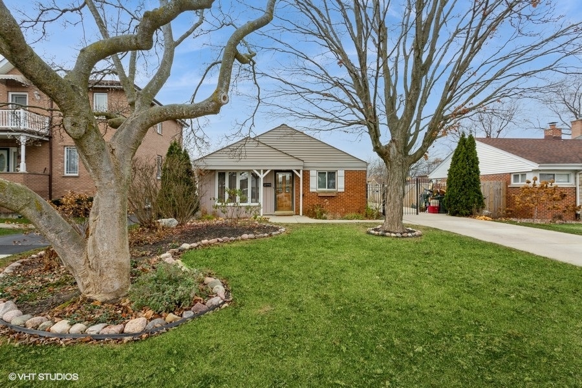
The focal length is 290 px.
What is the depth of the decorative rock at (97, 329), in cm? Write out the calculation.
Edge pixels: (84, 332), (107, 325)
Real size ≈ 24.7 cm
Size in pixels = √((107 - 84)² + (332 - 325)²) = 24 px
Depth = focal length × real size / size in pixels = 290 × 24.7 / 24 = 298.5 cm
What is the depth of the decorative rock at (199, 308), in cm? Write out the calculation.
Edge pixels: (191, 310), (206, 305)
Real size ≈ 18.9 cm
Size in pixels = √((206 - 191)² + (310 - 305)²) = 16 px
Depth = focal length × real size / size in pixels = 290 × 18.9 / 16 = 342.6 cm
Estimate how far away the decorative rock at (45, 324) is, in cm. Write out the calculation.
Edge pixels: (39, 330), (51, 320)
Real size ≈ 16.4 cm
Size in pixels = √((51 - 39)² + (330 - 320)²) = 16 px
Depth = focal length × real size / size in pixels = 290 × 16.4 / 16 = 297.2 cm
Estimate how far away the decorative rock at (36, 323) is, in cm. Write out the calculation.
Edge pixels: (25, 327), (46, 317)
Real size ≈ 23.7 cm
Size in pixels = √((46 - 25)² + (327 - 317)²) = 23 px
Depth = focal length × real size / size in pixels = 290 × 23.7 / 23 = 298.8 cm
